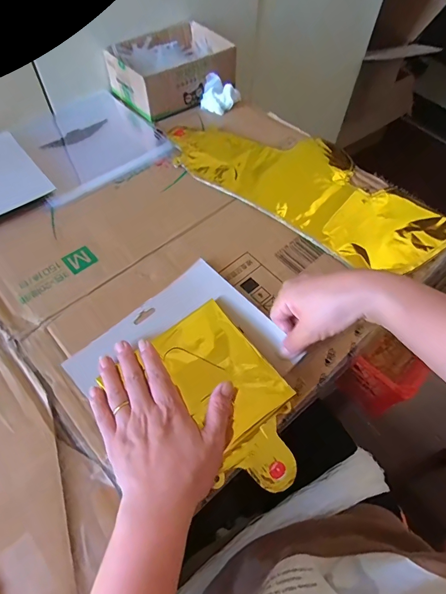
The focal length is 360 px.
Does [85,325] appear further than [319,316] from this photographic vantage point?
Yes

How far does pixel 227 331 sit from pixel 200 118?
41.2 centimetres

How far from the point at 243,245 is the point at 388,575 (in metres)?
0.35

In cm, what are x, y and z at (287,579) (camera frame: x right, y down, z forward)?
(5.6, 24.5, 31.4)

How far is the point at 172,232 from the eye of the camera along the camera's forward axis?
0.47m

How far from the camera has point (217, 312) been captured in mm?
395

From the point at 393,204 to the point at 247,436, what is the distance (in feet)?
1.24

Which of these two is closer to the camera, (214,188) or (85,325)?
(85,325)

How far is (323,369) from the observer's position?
38.2 centimetres

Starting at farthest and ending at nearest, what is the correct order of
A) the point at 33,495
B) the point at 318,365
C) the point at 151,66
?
the point at 151,66 → the point at 318,365 → the point at 33,495

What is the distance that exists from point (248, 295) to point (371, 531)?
297 mm

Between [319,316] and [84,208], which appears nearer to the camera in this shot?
[319,316]

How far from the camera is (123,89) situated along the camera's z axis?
0.61 meters

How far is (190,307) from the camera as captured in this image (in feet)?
1.33

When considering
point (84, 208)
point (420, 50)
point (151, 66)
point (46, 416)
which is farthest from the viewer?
point (420, 50)

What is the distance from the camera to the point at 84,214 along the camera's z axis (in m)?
0.48

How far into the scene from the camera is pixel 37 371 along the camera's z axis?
1.207 ft

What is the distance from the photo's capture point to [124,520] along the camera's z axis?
10.44 inches

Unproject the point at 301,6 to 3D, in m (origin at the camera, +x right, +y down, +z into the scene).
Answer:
(0.288, -1.059, 1.322)

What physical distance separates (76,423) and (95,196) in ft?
0.99

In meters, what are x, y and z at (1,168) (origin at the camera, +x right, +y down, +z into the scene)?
(-0.311, -0.180, 0.509)

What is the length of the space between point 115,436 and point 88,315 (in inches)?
5.62

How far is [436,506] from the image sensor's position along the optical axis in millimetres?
1024
